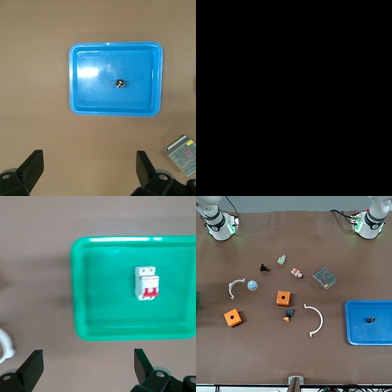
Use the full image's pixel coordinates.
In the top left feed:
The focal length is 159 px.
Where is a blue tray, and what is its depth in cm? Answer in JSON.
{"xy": [90, 94], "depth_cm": 61.7}
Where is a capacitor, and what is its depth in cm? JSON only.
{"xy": [119, 83], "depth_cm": 55.1}
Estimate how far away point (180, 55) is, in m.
0.57
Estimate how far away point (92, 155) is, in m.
0.65
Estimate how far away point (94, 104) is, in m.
0.62
